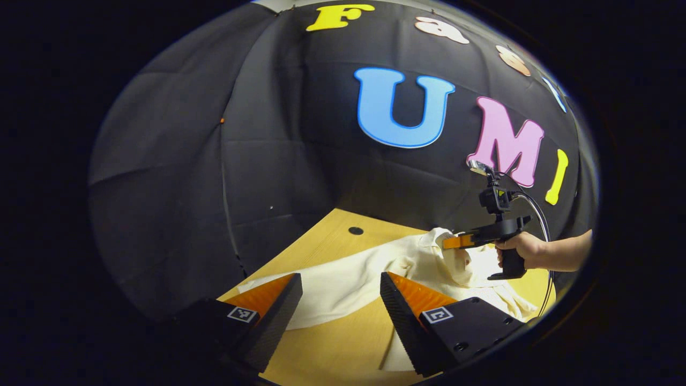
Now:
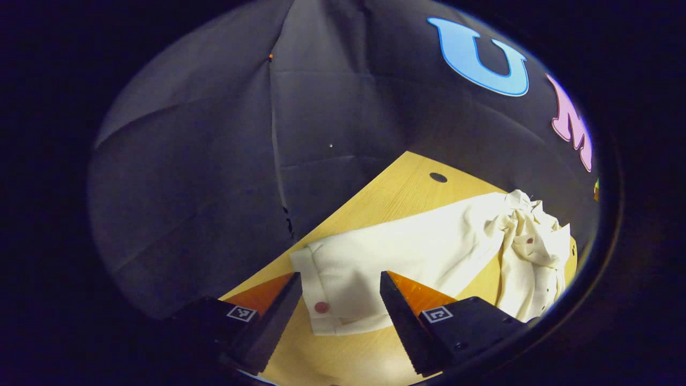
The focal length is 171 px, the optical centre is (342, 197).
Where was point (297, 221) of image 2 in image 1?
[248, 266]
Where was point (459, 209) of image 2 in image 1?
[366, 256]
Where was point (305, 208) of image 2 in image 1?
[254, 257]
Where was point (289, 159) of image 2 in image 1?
[237, 217]
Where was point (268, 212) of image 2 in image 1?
[224, 259]
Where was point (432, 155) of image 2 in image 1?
[355, 210]
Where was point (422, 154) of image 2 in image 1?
[347, 209]
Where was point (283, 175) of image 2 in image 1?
[233, 230]
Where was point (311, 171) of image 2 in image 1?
[255, 227]
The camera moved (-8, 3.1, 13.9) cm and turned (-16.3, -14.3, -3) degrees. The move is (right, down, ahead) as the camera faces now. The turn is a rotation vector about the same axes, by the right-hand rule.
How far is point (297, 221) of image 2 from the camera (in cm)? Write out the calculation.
In image 1: (248, 266)
Lens distortion: too large to triangulate
Depth by eye ≈ 62.1 cm
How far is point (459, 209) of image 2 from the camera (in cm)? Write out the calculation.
In image 1: (366, 256)
Lens distortion: too large to triangulate
Depth by eye ≈ 30.3 cm
